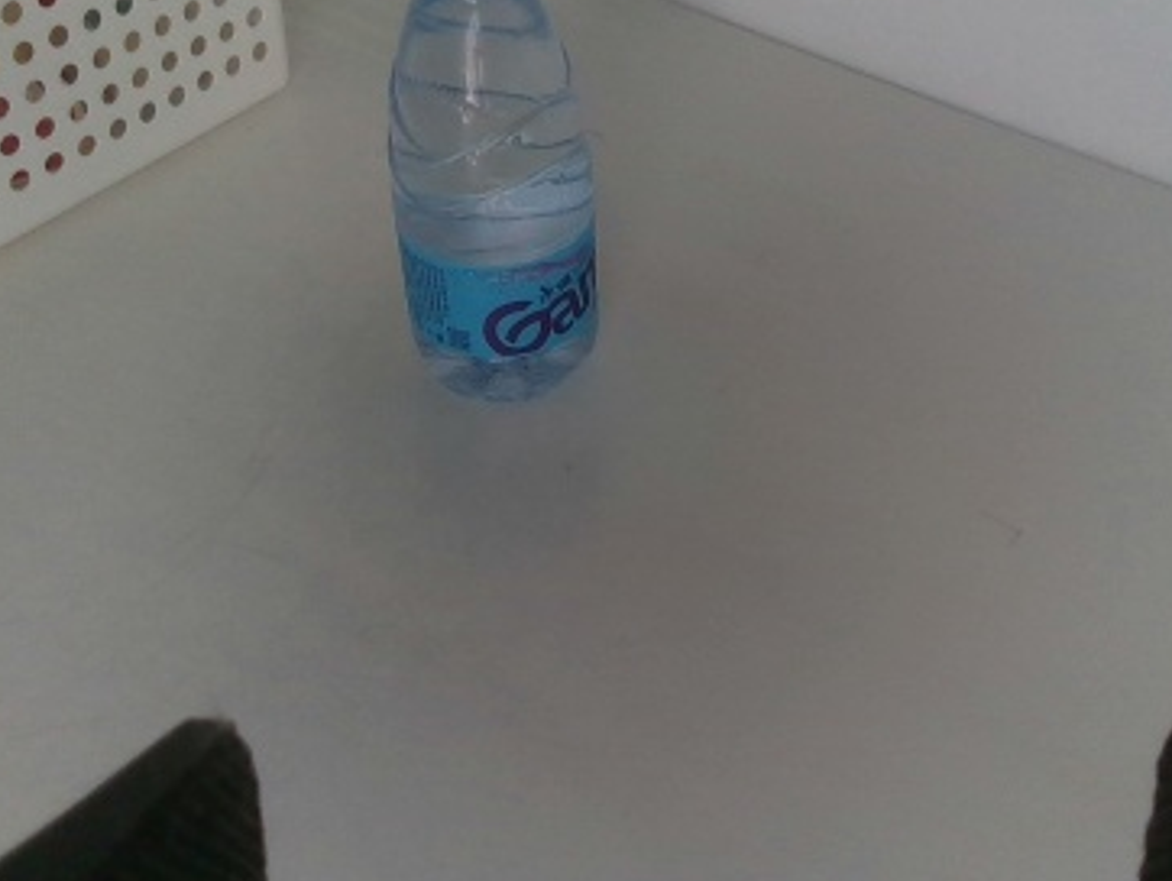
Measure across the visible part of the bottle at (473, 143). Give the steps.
Real size: about 6.3 cm
Edge pixels: (389, 153), (589, 130)
Size in pixels = sqrt((589 - 389)^2 + (153 - 130)^2) = 201 px
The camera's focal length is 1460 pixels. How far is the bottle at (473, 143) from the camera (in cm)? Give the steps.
Distance from the camera = focal length * real size / size in pixels = 1460 * 6.3 / 201 = 45.8 cm
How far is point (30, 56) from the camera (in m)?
0.548
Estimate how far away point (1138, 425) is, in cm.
50.0
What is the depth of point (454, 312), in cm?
47.5
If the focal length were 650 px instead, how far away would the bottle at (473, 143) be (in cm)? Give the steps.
Distance from the camera = focal length * real size / size in pixels = 650 * 6.3 / 201 = 20.4 cm
